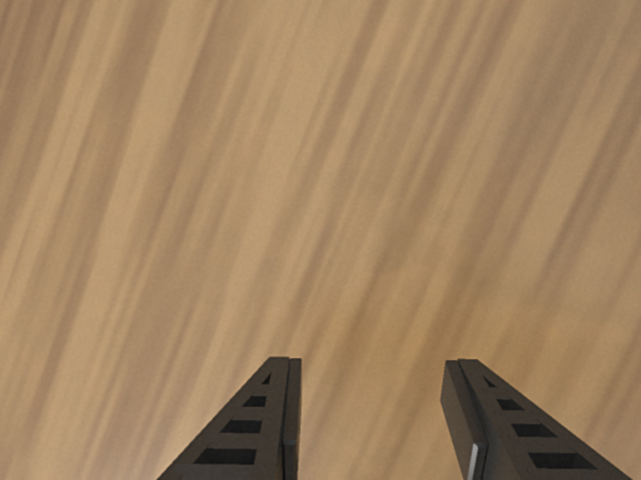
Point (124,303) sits 13.6 centimeters from the camera.
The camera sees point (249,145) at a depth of 12.7 centimeters.
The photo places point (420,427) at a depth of 12.3 centimeters.
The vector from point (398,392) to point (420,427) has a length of 1.0 centimeters.
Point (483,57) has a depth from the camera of 11.6 centimeters.
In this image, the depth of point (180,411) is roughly 13.4 centimeters.
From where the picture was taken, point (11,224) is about 14.1 centimeters away.
